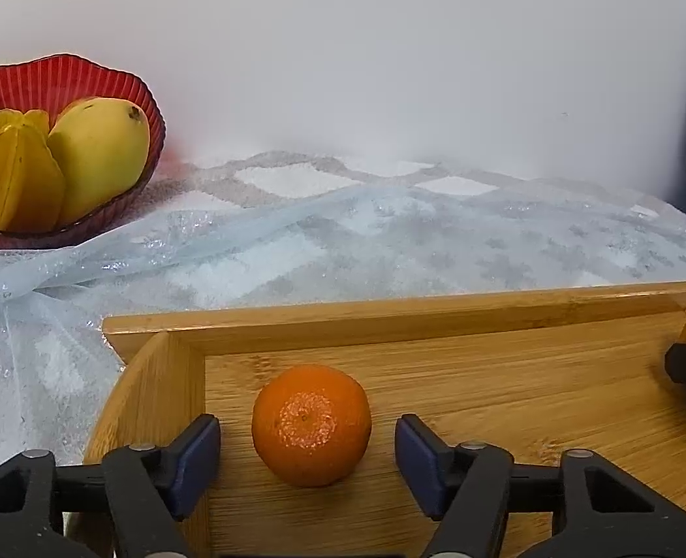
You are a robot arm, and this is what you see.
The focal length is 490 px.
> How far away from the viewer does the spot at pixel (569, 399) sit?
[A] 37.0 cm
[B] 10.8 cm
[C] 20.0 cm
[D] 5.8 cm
[C] 20.0 cm
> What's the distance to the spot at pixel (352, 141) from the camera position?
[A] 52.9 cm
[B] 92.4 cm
[A] 52.9 cm
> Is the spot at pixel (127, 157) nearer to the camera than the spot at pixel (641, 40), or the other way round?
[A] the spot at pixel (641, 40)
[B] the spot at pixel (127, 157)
[B] the spot at pixel (127, 157)
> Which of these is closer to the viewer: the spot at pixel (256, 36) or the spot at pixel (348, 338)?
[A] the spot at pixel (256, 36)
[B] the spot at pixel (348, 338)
[B] the spot at pixel (348, 338)
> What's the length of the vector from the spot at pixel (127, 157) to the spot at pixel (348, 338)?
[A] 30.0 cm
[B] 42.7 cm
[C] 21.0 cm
[C] 21.0 cm
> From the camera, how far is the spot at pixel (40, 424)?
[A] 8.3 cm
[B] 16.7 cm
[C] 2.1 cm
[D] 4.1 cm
[B] 16.7 cm
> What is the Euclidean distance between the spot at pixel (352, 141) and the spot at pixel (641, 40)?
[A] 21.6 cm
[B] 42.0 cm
[B] 42.0 cm
